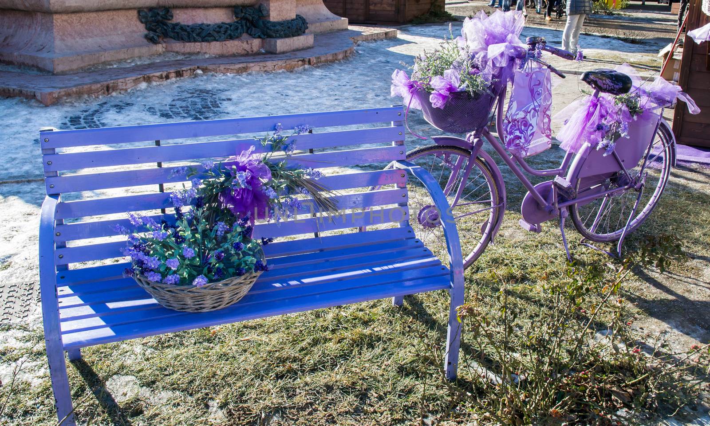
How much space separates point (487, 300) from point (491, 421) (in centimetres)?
98

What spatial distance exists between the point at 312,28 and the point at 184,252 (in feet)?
34.4

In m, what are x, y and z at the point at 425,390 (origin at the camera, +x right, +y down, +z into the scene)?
(0.31, 0.79, 2.71)

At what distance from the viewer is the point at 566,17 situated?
1850cm

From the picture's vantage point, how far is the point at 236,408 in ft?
8.53

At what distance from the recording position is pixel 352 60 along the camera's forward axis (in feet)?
34.5

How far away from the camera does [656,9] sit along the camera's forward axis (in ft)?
70.3

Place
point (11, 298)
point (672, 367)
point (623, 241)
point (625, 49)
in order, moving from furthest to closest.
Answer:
point (625, 49) > point (623, 241) > point (11, 298) > point (672, 367)

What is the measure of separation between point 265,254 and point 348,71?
7.21m

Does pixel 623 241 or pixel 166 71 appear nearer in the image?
pixel 623 241

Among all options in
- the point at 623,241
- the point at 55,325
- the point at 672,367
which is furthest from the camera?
the point at 623,241

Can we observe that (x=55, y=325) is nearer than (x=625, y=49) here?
Yes

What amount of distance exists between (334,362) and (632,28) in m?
16.1

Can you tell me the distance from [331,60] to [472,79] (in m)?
7.50

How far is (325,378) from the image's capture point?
279 cm

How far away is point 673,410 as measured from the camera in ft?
8.70

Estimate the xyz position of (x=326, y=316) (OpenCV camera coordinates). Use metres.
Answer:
(-0.15, 0.55, 3.25)

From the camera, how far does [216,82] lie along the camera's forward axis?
832 cm

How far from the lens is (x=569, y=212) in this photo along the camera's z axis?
158 inches

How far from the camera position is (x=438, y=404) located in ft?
8.66

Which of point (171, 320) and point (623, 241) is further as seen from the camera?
point (623, 241)

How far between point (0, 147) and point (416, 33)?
10.3 m

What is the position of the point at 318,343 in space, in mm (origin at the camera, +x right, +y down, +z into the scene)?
(-182, 650, 3043)
